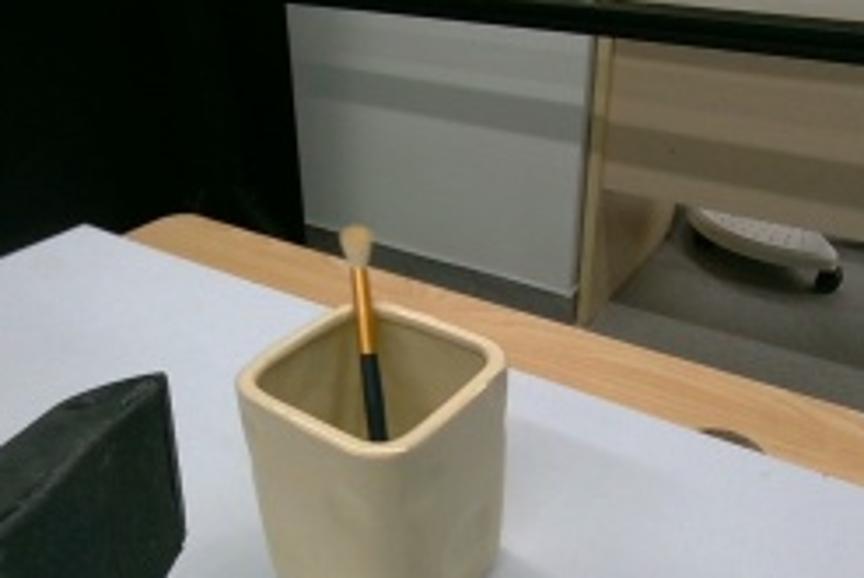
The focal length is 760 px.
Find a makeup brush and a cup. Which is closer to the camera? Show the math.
Makeup brush: at (369, 352), depth ≈ 29.5 cm
Cup: at (379, 509), depth ≈ 24.9 cm
Depths: 24.9 < 29.5
Closer: cup
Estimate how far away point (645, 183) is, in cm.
147.4
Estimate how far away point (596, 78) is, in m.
1.393
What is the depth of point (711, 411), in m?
0.459
